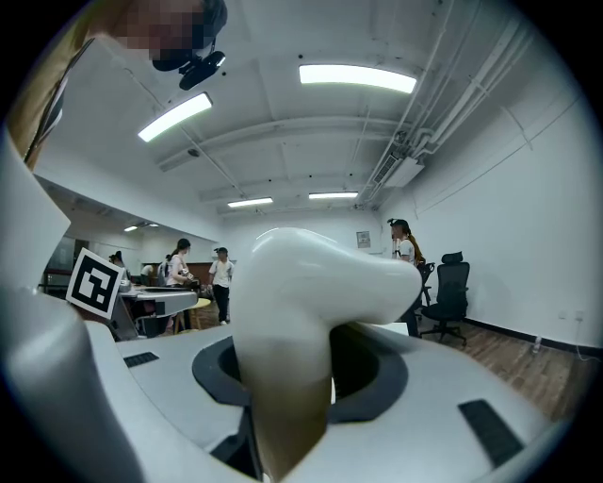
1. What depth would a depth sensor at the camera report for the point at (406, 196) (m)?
3.09 m
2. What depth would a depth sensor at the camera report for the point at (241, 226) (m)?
4.88 m
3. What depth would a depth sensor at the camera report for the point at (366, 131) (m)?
2.05 m
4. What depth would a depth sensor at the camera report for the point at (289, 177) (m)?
3.44 m
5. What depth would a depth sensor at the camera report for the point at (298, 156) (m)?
2.79 m
